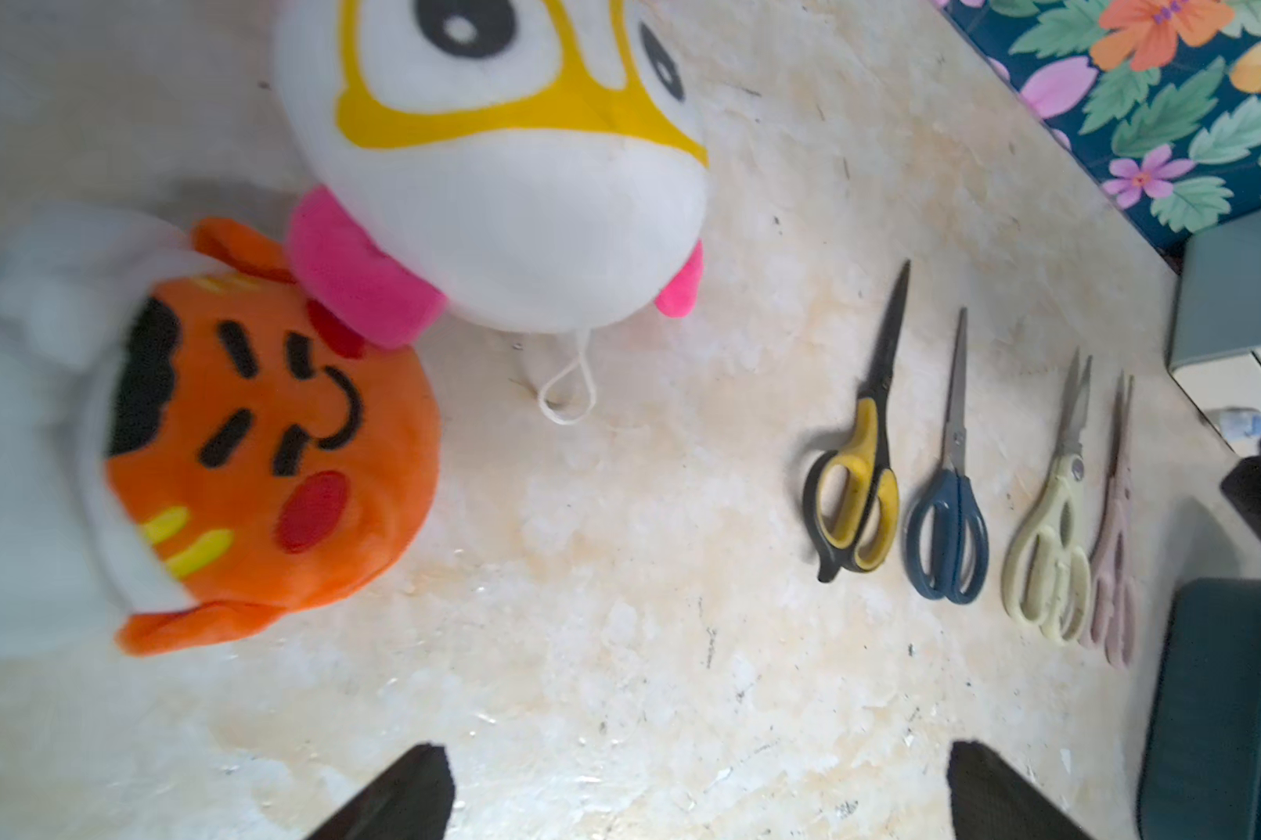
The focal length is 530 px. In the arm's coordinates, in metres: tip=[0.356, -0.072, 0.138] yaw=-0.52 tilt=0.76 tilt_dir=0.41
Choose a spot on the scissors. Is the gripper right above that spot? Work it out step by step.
Scissors: pixel (949, 500)
Where the gripper would land: (550, 647)
Offset right in the image ≈ 0.220 m
Offset up in the image ≈ 0.058 m
Image right, in the arm's axes = (cos(yaw), sin(yaw)) = (cos(-0.52), sin(-0.52)) = (0.868, -0.497)
Image up, in the arm's axes = (-sin(yaw), cos(yaw)) = (0.497, 0.868)
Move = offset right × image right + offset up × image up = 0.220 × (0.868, -0.497) + 0.058 × (0.497, 0.868) = (0.220, -0.059) m
New position = tip + move = (0.356, -0.072) + (0.220, -0.059) = (0.576, -0.131) m
Distance to move = √(0.220² + (-0.059)²) = 0.228 m
Lined up (within 0.02 m)? 0.228 ≥ 0.02, so no
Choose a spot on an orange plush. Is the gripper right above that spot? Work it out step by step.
Orange plush: pixel (275, 425)
Where the gripper would land: (550, 647)
Offset right in the image ≈ -0.077 m
Offset up in the image ≈ 0.063 m
Image right, in the arm's axes = (cos(yaw), sin(yaw)) = (cos(-0.52), sin(-0.52)) = (0.868, -0.497)
Image up, in the arm's axes = (-sin(yaw), cos(yaw)) = (0.497, 0.868)
Move = offset right × image right + offset up × image up = -0.077 × (0.868, -0.497) + 0.063 × (0.497, 0.868) = (-0.036, 0.093) m
New position = tip + move = (0.356, -0.072) + (-0.036, 0.093) = (0.320, 0.021) m
Distance to move = √((-0.036)² + 0.093²) = 0.100 m
Lined up (within 0.02 m)? 0.100 ≥ 0.02, so no
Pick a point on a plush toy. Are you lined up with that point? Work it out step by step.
Plush toy: pixel (213, 447)
Where the gripper would land: (550, 647)
Offset right in the image ≈ -0.087 m
Offset up in the image ≈ 0.057 m
Image right, in the arm's axes = (cos(yaw), sin(yaw)) = (cos(-0.52), sin(-0.52)) = (0.868, -0.497)
Image up, in the arm's axes = (-sin(yaw), cos(yaw)) = (0.497, 0.868)
Move = offset right × image right + offset up × image up = -0.087 × (0.868, -0.497) + 0.057 × (0.497, 0.868) = (-0.047, 0.093) m
New position = tip + move = (0.356, -0.072) + (-0.047, 0.093) = (0.309, 0.021) m
Distance to move = √((-0.047)² + 0.093²) = 0.104 m
Lined up (within 0.02 m)? 0.104 ≥ 0.02, so no
